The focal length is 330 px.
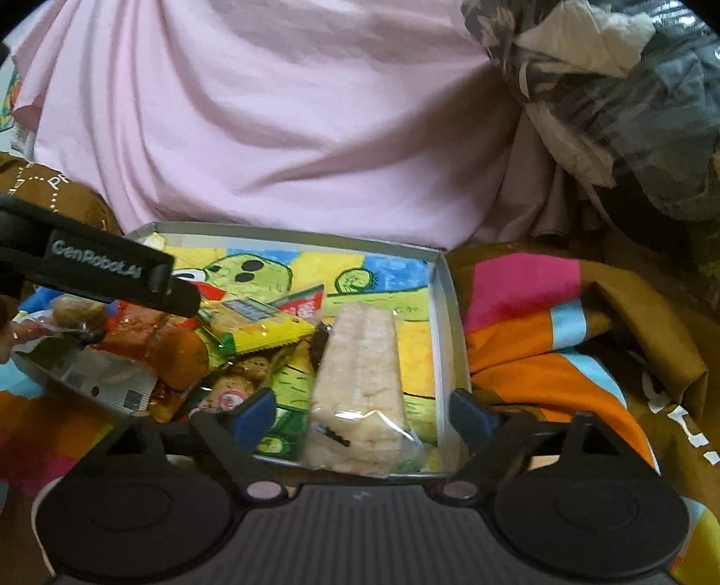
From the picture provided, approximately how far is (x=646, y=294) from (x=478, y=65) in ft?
1.151

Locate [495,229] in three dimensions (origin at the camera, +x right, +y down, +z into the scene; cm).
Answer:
(16.3, -10.3, 38.0)

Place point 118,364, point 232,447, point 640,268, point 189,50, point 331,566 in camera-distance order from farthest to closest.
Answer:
point 189,50 > point 640,268 > point 118,364 > point 232,447 > point 331,566

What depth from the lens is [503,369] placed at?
0.187 meters

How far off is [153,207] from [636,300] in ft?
1.670

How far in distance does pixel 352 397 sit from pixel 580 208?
1.436ft

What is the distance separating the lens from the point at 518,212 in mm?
371

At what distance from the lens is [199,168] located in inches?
13.66

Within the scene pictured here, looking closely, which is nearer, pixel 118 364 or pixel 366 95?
pixel 118 364

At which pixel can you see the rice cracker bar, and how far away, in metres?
(360, 383), 0.126 metres

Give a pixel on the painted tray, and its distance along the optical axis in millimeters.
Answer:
(443, 315), 253 millimeters

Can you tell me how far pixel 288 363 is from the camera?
8.20 inches

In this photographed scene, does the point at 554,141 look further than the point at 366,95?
No

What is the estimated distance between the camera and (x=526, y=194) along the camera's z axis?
1.208ft

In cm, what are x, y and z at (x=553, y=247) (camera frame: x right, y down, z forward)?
(22.2, -7.6, 33.9)

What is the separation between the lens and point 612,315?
171mm

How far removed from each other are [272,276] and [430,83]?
31.1cm

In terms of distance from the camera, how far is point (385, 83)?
0.353 metres

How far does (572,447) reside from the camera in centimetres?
6.4
